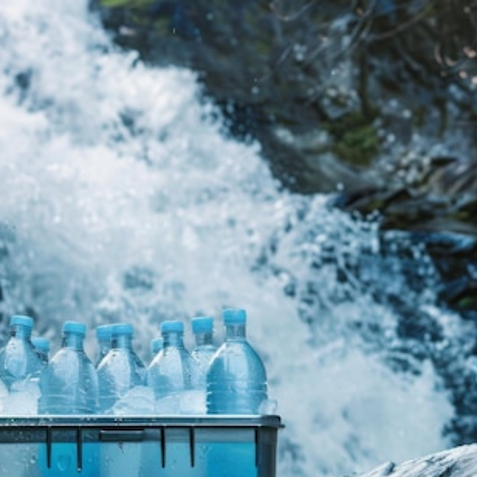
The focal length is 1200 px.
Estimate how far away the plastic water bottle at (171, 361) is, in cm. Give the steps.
Endpoints: (171, 321), (171, 414)
Actual span ≈ 25.1 cm
Span in pixels = 414 − 321 = 93 px
Depth = focal length × actual span / span in pixels = 1200 × 25.1 / 93 = 323.9 cm
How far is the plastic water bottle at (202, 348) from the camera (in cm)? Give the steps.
Endpoints: (202, 316), (204, 387)
Actual span ≈ 20.2 cm
Span in pixels = √((204 − 202)² + (387 − 316)²) = 71 px
Depth = focal length × actual span / span in pixels = 1200 × 20.2 / 71 = 341.4 cm
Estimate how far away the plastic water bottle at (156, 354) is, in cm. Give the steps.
Endpoints: (152, 339), (150, 367)
Actual span ≈ 8.1 cm
Span in pixels = √((152 − 150)² + (367 − 339)²) = 28 px
Depth = focal length × actual span / span in pixels = 1200 × 8.1 / 28 = 347.1 cm
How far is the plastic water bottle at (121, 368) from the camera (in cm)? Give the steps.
Endpoints: (109, 325), (114, 412)
Actual span ≈ 23.7 cm
Span in pixels = √((114 − 109)² + (412 − 325)²) = 87 px
Depth = focal length × actual span / span in pixels = 1200 × 23.7 / 87 = 326.9 cm
